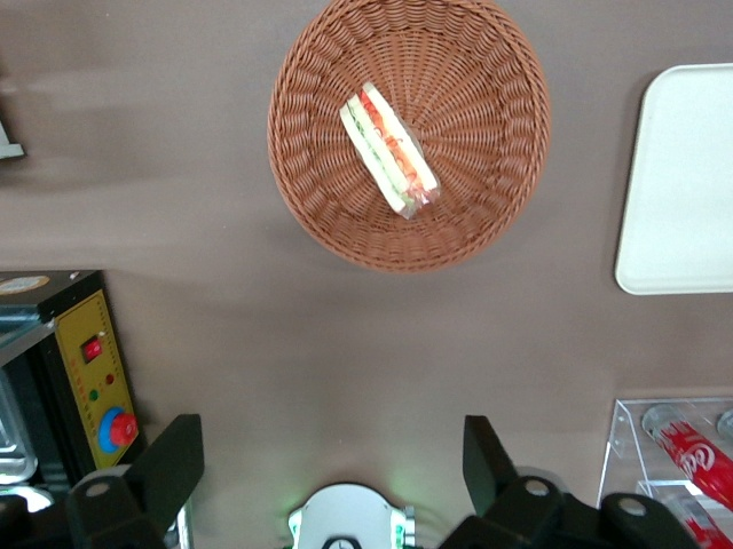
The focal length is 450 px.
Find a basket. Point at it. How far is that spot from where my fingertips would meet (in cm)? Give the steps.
Where the fingertips would meet: pixel (336, 422), depth ~ 16.3 cm
Basket: pixel (454, 65), depth ~ 47.6 cm
Ahead = object depth - fingertip depth = 47.6 - 16.3 = 31.3 cm
Right of the fingertips ~ 10.3 cm
Down from the fingertips ~ -28.4 cm
Total distance = sqrt(ahead**2 + right**2 + down**2) = sqrt(31.3**2 + 10.3**2 + (-28.4)**2) = 43.5 cm
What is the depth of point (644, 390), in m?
0.626
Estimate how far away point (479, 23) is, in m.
0.430
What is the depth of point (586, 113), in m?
0.501
